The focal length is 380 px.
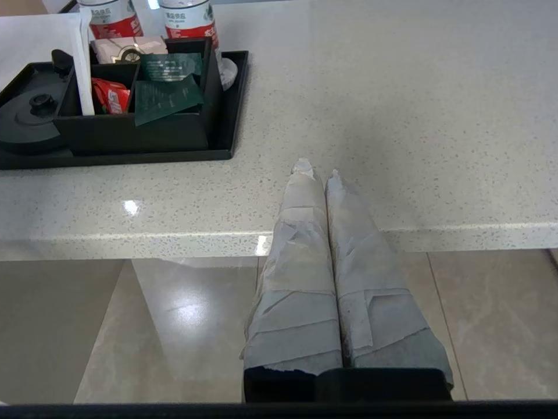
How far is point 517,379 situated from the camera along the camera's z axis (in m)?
1.08

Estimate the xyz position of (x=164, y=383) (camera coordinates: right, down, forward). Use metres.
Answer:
(-0.349, 0.533, 1.157)

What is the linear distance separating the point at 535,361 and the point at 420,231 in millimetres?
1113

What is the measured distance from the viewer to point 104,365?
1.21m

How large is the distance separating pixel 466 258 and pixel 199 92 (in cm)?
125.4

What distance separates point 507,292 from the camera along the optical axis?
125.4cm

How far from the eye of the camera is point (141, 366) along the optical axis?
1196 millimetres

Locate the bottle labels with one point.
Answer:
(109, 24)

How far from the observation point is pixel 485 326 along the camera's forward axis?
3.888 feet

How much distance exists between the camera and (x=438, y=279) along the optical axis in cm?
128.3

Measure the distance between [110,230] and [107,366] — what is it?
41.28 inches

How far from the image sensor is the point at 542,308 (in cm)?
120.9

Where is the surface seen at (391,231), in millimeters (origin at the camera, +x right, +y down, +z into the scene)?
(100, 20, 329)

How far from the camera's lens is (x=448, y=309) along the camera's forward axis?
4.027ft

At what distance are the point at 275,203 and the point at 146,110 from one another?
0.539 ft
